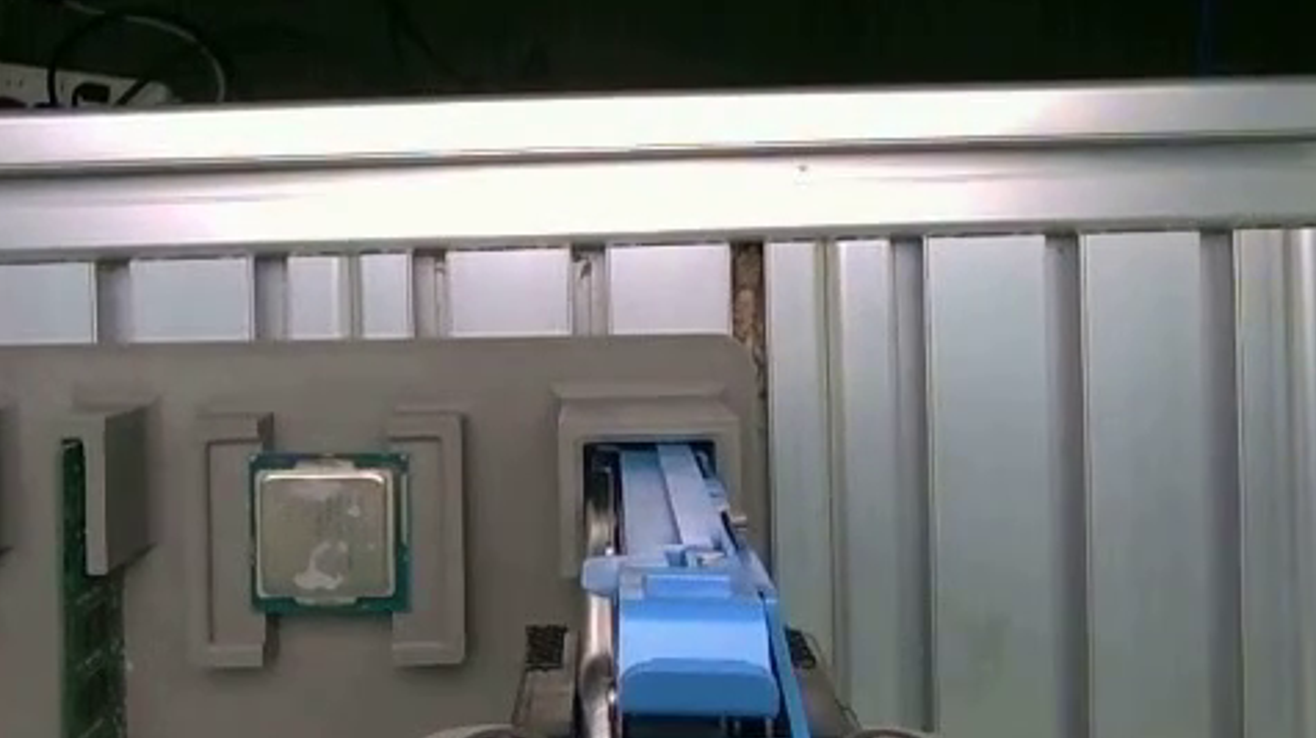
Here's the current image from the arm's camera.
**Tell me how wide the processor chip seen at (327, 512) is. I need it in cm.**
Something like 3.5 cm.

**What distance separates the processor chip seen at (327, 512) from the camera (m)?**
It's about 0.254 m away.

